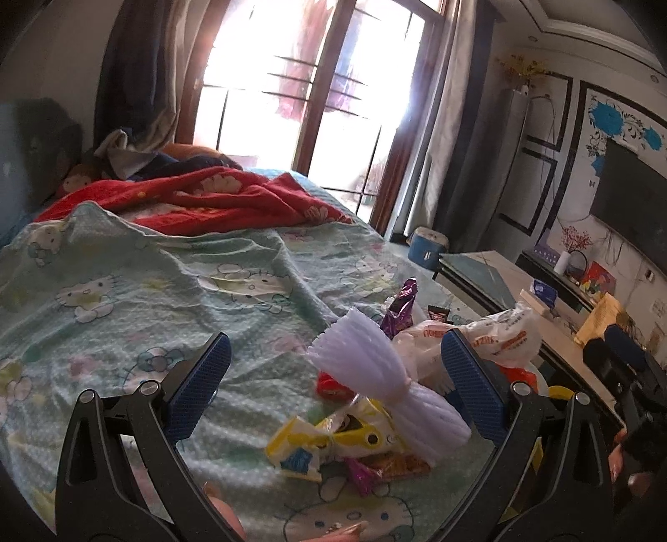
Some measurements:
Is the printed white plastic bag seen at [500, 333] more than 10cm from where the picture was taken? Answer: yep
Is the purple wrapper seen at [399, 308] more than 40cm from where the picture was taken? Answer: nope
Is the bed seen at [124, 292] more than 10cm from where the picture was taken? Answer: yep
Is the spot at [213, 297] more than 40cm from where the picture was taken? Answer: nope
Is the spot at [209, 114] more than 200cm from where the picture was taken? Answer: nope
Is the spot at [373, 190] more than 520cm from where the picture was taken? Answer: nope
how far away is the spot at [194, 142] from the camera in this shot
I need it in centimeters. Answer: It's 125.4cm away.
